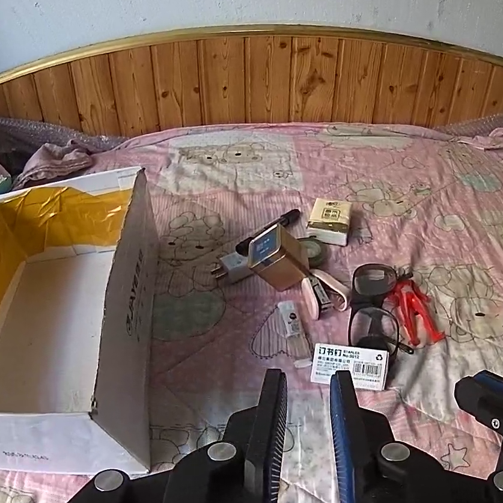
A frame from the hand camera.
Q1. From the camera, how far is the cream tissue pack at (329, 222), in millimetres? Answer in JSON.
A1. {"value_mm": 484}

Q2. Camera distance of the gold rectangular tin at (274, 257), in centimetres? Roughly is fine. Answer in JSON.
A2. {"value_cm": 39}

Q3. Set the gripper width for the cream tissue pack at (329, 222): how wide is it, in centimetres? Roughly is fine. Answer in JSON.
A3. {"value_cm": 6}

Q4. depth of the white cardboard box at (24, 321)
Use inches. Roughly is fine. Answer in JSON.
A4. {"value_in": 14}

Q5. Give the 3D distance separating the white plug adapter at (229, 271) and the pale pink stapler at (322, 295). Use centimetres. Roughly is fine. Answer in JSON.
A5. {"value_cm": 11}

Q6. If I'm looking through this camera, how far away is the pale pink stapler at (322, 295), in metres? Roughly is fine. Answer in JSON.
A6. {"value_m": 0.40}

